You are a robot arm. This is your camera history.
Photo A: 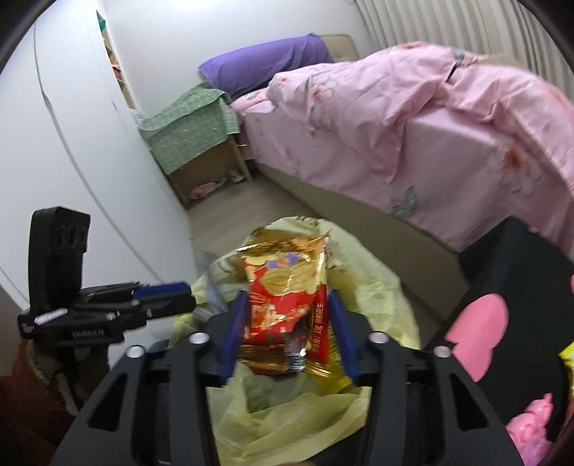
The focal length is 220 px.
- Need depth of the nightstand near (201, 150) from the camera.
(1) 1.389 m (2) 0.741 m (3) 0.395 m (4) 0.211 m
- 1
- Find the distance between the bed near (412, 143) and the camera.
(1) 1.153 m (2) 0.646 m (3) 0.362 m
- 3
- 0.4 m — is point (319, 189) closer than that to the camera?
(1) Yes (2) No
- 2
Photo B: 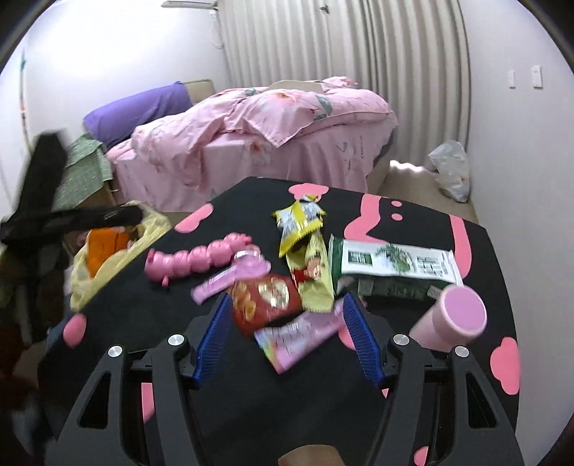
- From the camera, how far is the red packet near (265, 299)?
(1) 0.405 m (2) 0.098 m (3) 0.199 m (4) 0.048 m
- 3
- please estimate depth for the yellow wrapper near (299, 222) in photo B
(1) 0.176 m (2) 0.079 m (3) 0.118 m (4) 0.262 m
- 4
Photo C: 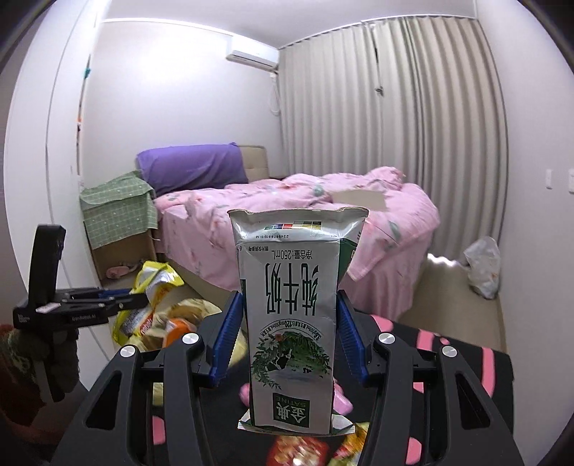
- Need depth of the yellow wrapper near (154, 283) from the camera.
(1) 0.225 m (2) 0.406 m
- 1
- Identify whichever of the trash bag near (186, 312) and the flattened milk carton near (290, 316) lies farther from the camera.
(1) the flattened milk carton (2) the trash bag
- 2
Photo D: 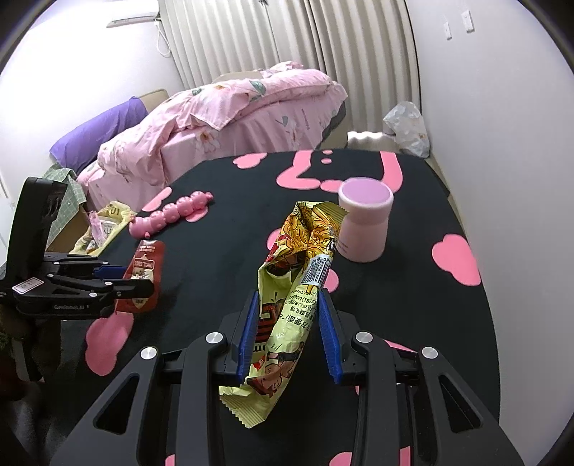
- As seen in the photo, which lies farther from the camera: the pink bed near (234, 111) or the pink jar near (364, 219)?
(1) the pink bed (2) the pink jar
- 1
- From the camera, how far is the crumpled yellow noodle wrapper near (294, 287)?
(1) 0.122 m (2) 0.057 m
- 1
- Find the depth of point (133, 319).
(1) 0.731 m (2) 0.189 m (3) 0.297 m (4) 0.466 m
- 2
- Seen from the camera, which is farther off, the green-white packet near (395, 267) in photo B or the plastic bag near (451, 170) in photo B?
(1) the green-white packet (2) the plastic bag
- 2
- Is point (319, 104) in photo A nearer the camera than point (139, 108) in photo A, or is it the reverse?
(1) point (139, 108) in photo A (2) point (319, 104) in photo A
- 2
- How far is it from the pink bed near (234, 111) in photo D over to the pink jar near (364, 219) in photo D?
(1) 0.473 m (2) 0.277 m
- 1
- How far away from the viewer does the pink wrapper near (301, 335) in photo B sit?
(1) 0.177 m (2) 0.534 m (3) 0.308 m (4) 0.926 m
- 1
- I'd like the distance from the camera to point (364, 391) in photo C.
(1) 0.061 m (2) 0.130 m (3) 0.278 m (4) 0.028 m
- 3
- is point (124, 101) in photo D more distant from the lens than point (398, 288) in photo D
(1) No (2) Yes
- 2
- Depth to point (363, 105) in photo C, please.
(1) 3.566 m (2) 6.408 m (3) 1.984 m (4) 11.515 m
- 3
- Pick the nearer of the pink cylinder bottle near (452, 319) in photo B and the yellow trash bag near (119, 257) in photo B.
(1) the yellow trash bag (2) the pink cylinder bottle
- 2
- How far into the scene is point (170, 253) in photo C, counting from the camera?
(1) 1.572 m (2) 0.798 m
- 1
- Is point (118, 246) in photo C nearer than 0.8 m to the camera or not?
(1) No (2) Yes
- 1
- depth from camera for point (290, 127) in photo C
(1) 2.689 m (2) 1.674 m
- 1
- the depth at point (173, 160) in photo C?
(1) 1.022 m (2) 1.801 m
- 2
